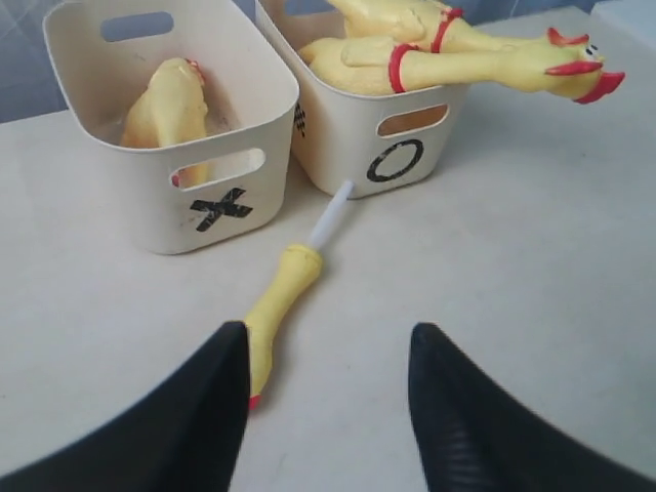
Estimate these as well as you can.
Seen from the camera, the spot at (643, 391) lies at a depth of 0.435 metres.
Of the spot at (247, 216) and the spot at (36, 454), the more distant from the viewpoint is the spot at (247, 216).
The distance between the lens and the spot at (425, 433) is 0.103 metres.
